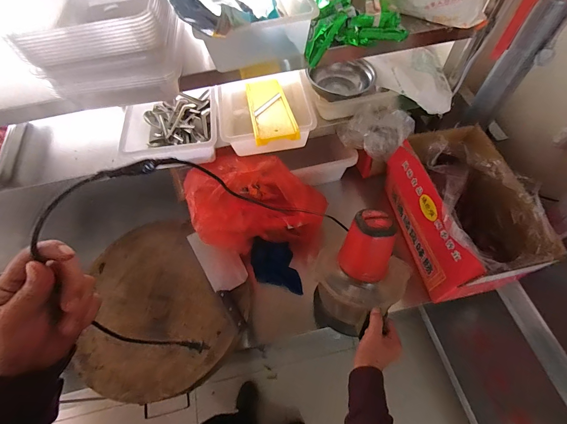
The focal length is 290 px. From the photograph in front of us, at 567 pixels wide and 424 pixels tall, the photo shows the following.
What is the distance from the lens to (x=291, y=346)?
139.0 cm

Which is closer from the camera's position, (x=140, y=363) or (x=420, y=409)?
(x=140, y=363)

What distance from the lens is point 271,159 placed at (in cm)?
78.5

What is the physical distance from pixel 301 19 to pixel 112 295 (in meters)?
0.776

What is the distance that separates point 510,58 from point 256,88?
623mm

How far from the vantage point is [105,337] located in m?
0.714

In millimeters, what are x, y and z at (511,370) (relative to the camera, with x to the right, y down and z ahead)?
(723, 501, 932)

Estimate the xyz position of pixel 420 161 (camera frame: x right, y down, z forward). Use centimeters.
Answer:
(33.7, -12.5, 72.5)

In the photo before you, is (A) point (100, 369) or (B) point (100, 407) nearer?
(A) point (100, 369)

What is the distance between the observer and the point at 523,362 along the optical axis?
88.8 centimetres

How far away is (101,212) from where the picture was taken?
1.112m

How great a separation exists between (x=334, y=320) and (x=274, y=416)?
916 mm

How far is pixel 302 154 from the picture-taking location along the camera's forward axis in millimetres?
1037

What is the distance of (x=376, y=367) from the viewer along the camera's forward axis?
1.820 feet

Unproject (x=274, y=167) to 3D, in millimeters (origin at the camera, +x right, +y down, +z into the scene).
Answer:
(-24, -116, 773)

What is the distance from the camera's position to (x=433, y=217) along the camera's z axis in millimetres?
693

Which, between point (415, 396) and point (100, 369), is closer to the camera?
point (100, 369)

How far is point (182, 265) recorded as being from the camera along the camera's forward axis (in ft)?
2.617

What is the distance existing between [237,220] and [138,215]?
736 millimetres

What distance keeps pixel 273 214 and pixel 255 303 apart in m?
0.774

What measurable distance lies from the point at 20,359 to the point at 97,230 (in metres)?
0.979

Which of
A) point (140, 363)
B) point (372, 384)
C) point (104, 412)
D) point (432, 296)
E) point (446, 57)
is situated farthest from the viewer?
point (104, 412)

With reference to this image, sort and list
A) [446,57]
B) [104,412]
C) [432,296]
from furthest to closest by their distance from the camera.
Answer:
[104,412] > [446,57] > [432,296]
